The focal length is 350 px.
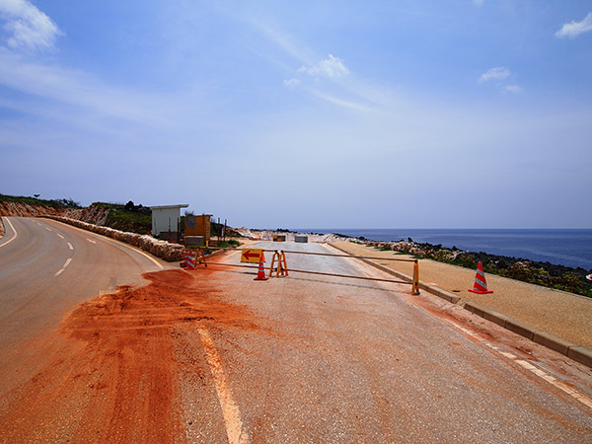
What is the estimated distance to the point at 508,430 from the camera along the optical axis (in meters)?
3.31

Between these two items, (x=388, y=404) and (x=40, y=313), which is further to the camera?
(x=40, y=313)

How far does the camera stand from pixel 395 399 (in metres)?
3.79

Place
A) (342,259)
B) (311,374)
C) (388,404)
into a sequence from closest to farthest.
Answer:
1. (388,404)
2. (311,374)
3. (342,259)

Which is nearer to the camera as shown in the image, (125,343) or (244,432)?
(244,432)

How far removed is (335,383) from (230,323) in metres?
2.97

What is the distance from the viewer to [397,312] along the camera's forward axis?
26.0 feet

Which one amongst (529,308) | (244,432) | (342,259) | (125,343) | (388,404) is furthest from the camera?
(342,259)

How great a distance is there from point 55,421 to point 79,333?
2857mm

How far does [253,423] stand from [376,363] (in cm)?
216

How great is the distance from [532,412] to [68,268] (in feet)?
45.7

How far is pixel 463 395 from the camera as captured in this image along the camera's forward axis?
4.00 meters

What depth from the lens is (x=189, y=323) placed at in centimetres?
650

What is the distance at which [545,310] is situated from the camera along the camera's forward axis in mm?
8266

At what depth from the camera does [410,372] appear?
4.54 meters

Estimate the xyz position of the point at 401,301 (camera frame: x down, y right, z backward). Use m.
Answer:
(2.10, 2.77, -9.25)

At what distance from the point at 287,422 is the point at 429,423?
1.35 m

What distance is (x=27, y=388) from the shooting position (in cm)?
389

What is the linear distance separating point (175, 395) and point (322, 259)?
1802cm

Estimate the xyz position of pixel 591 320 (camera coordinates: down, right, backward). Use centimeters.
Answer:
(209, 629, -747)

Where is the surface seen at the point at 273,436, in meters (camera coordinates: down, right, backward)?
(1.85, -0.19, -3.02)

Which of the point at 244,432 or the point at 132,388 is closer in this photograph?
the point at 244,432

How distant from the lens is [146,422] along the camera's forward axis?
322cm
